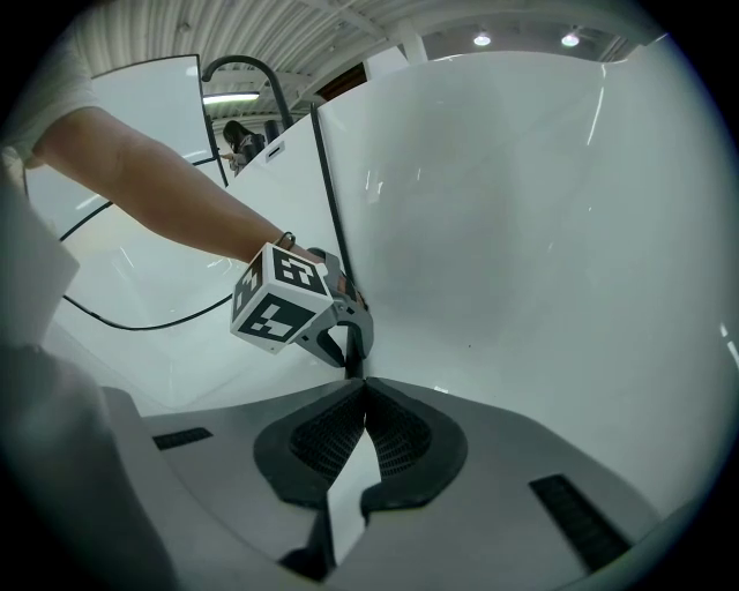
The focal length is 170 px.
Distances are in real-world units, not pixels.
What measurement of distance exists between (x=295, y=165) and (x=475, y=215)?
40.7 centimetres

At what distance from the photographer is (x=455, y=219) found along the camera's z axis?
225 millimetres

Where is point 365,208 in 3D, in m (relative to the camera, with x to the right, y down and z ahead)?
(0.002, -0.155, 0.302)

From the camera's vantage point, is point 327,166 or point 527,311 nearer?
point 527,311

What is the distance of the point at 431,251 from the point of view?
0.265 m

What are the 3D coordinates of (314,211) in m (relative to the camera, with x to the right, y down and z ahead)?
(-0.115, -0.188, 0.376)

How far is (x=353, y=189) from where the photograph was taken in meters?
0.300

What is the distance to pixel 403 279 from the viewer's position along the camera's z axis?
0.313 meters

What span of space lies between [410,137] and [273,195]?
421mm

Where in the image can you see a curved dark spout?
(274, 83)

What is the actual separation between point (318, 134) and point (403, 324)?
42.7 centimetres

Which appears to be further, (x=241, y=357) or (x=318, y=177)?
(x=241, y=357)

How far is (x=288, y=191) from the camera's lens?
40.3 cm

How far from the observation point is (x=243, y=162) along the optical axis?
1386 mm

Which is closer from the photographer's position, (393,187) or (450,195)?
(450,195)

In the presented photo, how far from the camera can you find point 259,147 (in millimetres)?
447

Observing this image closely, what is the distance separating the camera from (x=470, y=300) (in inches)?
9.98
